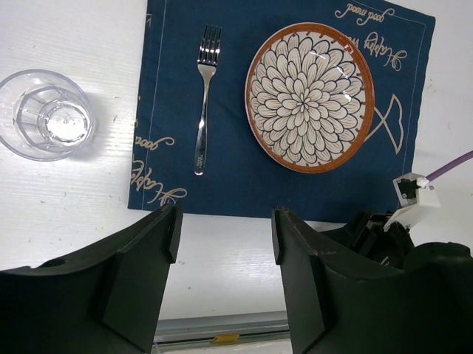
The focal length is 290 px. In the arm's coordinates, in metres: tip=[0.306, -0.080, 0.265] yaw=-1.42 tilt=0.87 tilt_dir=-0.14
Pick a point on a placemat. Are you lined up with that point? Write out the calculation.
Placemat: pixel (242, 184)
Where the gripper would land if lowered vertically: (171, 181)
Error right in the picture ~ 0.099 m
Error up in the picture ~ -0.005 m
Picture right, in the arm's axes = (cos(yaw), sin(yaw)) = (cos(-1.42), sin(-1.42)) = (0.150, -0.989)
Picture up, in the arm's axes = (-sin(yaw), cos(yaw)) = (0.989, 0.150)
Move = error right * picture right + error up * picture up = 0.099 * (0.150, -0.989) + (-0.005) * (0.989, 0.150) = (0.010, -0.099) m
Target = tip + move = (0.306, -0.080) + (0.010, -0.099) = (0.316, -0.179) m
Distance to move = sqrt(0.010**2 + (-0.099)**2) = 0.100 m
Lined up (within 0.02 m)? 0.100 >= 0.02, so no
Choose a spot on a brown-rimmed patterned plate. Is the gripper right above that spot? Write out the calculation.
Brown-rimmed patterned plate: pixel (309, 95)
Where the gripper would land if lowered vertically: (171, 181)
Error right in the picture ~ 0.200 m
Error up in the picture ~ 0.126 m
Picture right, in the arm's axes = (cos(yaw), sin(yaw)) = (cos(-1.42), sin(-1.42)) = (0.150, -0.989)
Picture up, in the arm's axes = (-sin(yaw), cos(yaw)) = (0.989, 0.150)
Move = error right * picture right + error up * picture up = 0.200 * (0.150, -0.989) + 0.126 * (0.989, 0.150) = (0.155, -0.179) m
Target = tip + move = (0.306, -0.080) + (0.155, -0.179) = (0.461, -0.259) m
Distance to move = sqrt(0.155**2 + (-0.179)**2) = 0.237 m
Lined up (within 0.02 m)? 0.237 >= 0.02, so no
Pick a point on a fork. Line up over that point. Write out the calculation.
Fork: pixel (209, 51)
Where the gripper would land if lowered vertically: (171, 181)
Error right in the picture ~ 0.049 m
Error up in the picture ~ 0.174 m
Picture right, in the arm's axes = (cos(yaw), sin(yaw)) = (cos(-1.42), sin(-1.42)) = (0.150, -0.989)
Picture up, in the arm's axes = (-sin(yaw), cos(yaw)) = (0.989, 0.150)
Move = error right * picture right + error up * picture up = 0.049 * (0.150, -0.989) + 0.174 * (0.989, 0.150) = (0.179, -0.022) m
Target = tip + move = (0.306, -0.080) + (0.179, -0.022) = (0.485, -0.102) m
Distance to move = sqrt(0.179**2 + (-0.022)**2) = 0.180 m
Lined up to begin with (within 0.02 m)? 0.180 >= 0.02, so no
